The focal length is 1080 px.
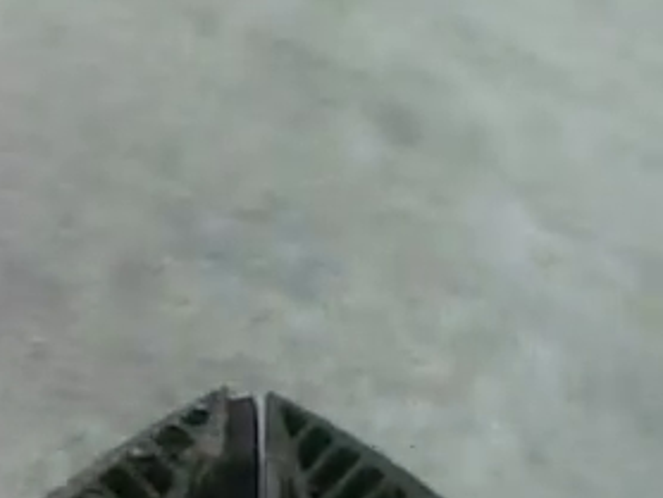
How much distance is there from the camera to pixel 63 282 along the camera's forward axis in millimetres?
242

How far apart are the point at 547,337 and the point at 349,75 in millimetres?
74

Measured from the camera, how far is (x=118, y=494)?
4.52 inches

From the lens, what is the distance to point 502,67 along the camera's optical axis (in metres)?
0.243

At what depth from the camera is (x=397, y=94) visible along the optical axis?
243 mm

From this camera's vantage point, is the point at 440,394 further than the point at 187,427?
Yes

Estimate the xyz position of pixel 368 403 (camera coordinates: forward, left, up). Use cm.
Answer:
(24.3, -0.8, -3.5)

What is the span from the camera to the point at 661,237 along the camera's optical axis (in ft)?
0.799

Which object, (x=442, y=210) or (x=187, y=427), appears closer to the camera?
(x=187, y=427)

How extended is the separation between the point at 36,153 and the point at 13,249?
0.072ft

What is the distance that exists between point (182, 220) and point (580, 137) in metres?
0.091

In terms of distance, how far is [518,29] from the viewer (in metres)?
0.243

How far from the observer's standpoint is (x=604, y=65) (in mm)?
244

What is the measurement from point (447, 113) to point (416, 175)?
0.015 m

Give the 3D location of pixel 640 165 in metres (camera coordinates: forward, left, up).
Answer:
(0.244, -0.069, 0.019)

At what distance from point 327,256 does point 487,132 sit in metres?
0.045

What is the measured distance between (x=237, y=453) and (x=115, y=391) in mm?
122

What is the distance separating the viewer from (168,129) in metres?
0.242

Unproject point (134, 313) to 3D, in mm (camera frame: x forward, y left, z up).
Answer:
(242, 44, -14)

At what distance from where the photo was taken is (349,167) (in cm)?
24.3
